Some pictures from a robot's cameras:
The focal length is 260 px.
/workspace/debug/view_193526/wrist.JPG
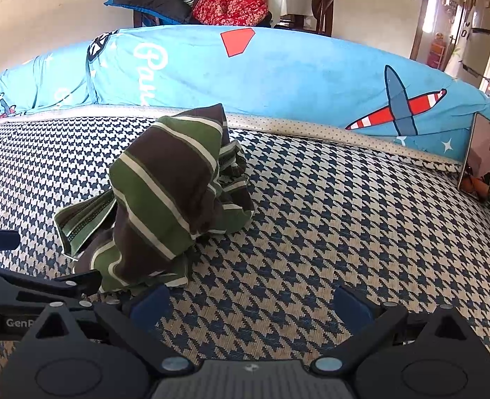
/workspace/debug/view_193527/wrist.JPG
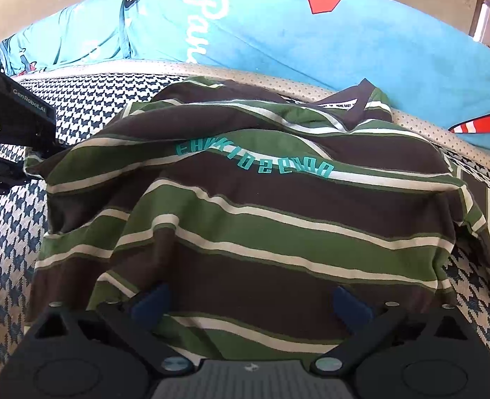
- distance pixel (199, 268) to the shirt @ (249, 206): 57 millimetres
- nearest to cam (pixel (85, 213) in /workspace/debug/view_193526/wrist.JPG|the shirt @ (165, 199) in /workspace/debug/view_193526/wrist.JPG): The shirt @ (165, 199) in /workspace/debug/view_193526/wrist.JPG
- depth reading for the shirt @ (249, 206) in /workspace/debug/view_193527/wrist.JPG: 185 millimetres
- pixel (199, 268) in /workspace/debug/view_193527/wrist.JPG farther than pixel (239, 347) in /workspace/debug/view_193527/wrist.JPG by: 34 millimetres
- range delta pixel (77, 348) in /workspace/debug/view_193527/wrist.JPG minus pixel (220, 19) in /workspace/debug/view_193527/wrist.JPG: -274 millimetres
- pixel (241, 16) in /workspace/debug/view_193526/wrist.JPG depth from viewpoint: 1050 millimetres
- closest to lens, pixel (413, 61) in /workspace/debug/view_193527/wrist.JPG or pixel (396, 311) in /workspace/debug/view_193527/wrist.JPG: Pixel (396, 311) in /workspace/debug/view_193527/wrist.JPG
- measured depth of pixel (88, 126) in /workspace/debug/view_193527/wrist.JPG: 278 millimetres
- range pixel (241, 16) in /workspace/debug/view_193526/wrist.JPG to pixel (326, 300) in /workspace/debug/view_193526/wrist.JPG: 1289 millimetres
